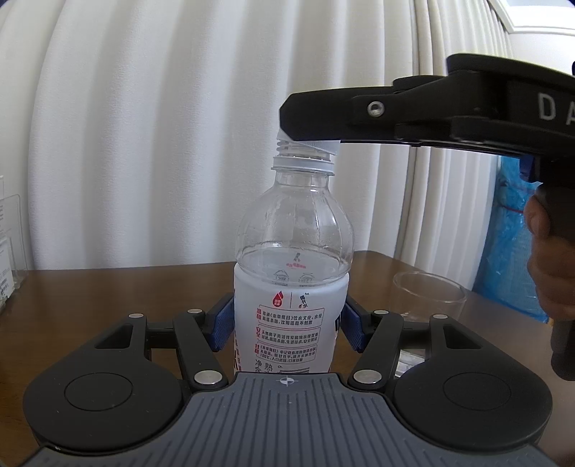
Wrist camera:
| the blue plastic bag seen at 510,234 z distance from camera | 100 cm |
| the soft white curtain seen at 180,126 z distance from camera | 41 cm |
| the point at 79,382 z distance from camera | 5 cm |
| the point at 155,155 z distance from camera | 41 cm |
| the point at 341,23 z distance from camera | 47 cm |
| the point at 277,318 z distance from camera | 11 cm |
